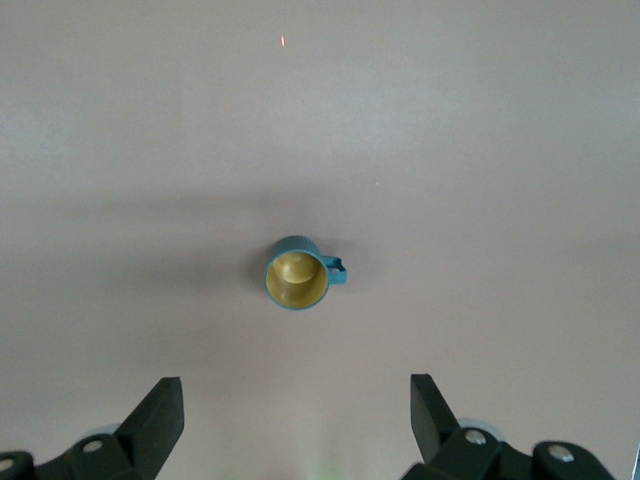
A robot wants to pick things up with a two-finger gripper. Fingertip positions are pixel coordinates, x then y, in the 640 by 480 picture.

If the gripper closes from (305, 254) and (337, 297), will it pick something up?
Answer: Yes

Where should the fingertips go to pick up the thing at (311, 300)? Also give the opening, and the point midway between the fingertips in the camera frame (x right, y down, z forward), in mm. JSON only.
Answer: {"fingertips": [[260, 265], [321, 243]], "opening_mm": 90, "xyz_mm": [-44, 18, 539]}

